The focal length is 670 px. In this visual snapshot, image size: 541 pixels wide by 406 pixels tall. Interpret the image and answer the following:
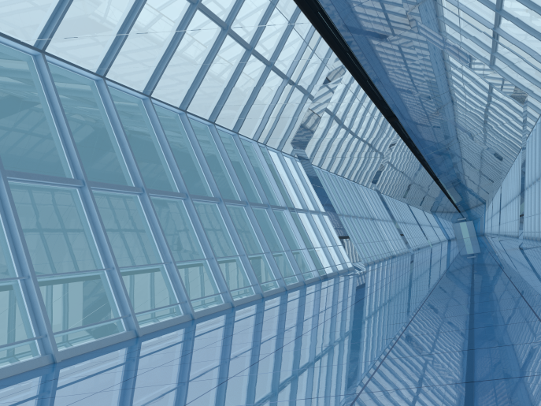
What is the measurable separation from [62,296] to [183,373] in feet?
112

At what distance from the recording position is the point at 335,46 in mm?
10319

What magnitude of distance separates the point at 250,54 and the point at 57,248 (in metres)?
30.6

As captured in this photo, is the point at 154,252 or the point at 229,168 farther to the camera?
the point at 154,252

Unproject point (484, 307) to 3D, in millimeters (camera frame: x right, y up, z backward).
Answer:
(1942, -897, -6633)

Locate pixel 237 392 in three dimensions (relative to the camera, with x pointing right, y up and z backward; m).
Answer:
(-0.20, -1.05, -4.22)

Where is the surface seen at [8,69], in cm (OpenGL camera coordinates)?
(-1767, 869, -4347)

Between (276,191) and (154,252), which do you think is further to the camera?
(154,252)

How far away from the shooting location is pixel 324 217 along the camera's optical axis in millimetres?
21900

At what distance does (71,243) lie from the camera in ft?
124

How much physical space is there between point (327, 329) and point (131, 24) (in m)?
4.73

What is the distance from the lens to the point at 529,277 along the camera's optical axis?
933 centimetres

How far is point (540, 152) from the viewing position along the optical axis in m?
20.2

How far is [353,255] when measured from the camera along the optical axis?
22.7 meters

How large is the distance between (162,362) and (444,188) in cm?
4243

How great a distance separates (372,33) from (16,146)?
1432 inches

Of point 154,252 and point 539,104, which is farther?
point 154,252

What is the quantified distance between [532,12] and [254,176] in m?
10.1

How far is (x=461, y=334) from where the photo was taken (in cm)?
515

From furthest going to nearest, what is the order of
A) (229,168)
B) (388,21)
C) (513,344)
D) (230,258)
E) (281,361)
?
(230,258), (229,168), (388,21), (281,361), (513,344)

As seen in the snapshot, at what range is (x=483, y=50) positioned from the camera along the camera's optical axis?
43.1 feet

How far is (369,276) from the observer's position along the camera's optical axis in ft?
59.5

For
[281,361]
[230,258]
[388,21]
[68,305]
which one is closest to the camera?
[281,361]
